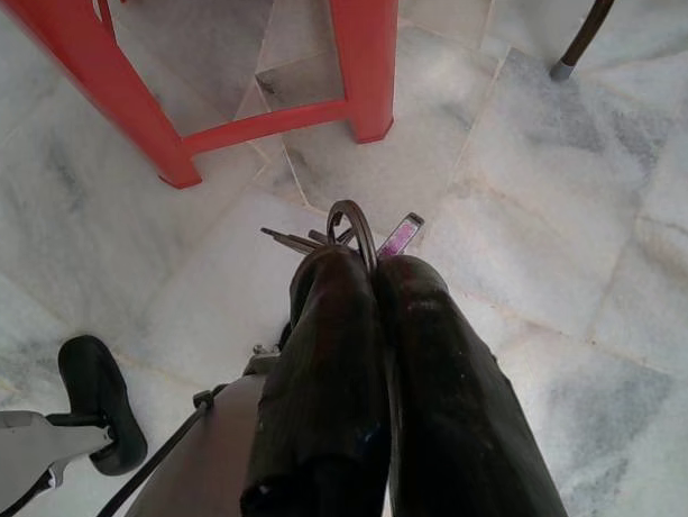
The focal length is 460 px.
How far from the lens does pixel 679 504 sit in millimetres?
648

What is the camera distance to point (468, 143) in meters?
0.668

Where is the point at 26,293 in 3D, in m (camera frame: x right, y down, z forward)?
(-0.451, 0.050, 0.644)

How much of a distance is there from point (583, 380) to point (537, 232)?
223 mm

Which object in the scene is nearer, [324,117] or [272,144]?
[324,117]

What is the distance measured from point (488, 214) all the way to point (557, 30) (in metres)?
0.301

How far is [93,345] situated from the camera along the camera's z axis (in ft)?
2.074

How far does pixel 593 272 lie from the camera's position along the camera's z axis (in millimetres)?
664

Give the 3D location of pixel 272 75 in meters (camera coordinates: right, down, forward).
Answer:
(-0.107, -0.270, 0.666)

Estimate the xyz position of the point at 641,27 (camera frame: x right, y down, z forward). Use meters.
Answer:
(0.452, -0.351, 0.683)

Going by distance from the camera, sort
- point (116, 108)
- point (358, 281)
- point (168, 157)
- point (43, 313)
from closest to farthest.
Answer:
point (358, 281) < point (116, 108) < point (168, 157) < point (43, 313)

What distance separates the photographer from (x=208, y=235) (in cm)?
65.0

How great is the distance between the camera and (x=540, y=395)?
65.3 cm

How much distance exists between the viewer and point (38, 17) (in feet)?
0.962

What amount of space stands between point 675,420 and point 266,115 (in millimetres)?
702

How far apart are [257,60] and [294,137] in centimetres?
13.0

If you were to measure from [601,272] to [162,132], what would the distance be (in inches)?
24.34

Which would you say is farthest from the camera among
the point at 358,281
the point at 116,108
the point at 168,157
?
the point at 168,157

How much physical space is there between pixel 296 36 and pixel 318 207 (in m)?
0.258

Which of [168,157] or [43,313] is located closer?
[168,157]

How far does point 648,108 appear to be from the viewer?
2.223 feet

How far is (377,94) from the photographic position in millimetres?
526

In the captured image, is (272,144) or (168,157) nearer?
(168,157)
